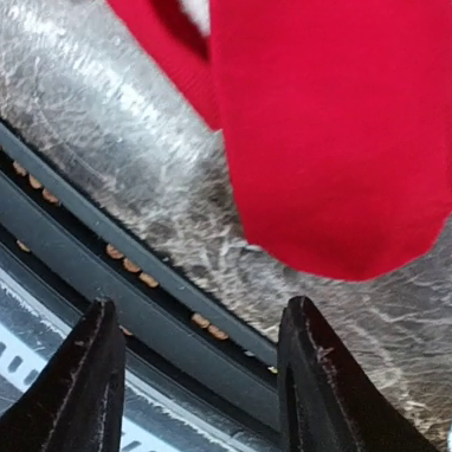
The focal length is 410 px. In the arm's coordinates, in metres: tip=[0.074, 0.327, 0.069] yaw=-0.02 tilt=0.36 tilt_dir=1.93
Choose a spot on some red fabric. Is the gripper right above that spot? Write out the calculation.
Red fabric: pixel (327, 70)
Spot straight below the gripper: (229, 217)
Offset right in the picture ≈ 0.028 m
Offset up in the picture ≈ 0.052 m
Picture right, in the arm's axes = (cos(yaw), sin(yaw)) = (cos(-0.02), sin(-0.02)) = (1.000, -0.020)
Picture up, in the arm's axes = (-sin(yaw), cos(yaw)) = (0.020, 1.000)
Move = offset right * picture right + offset up * picture up = 0.028 * (1.000, -0.020) + 0.052 * (0.020, 1.000) = (0.029, 0.051) m
Target = tip + move = (0.074, 0.327) + (0.029, 0.051) = (0.103, 0.378) m
Distance to move = sqrt(0.029^2 + 0.051^2) = 0.059 m
Lined up (within 0.02 m)? 0.059 >= 0.02, so no
